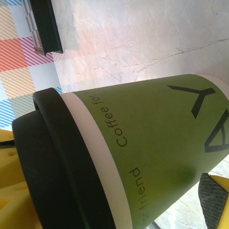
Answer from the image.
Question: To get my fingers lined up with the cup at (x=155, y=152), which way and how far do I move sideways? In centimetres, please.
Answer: Looks like 1.2 cm right.

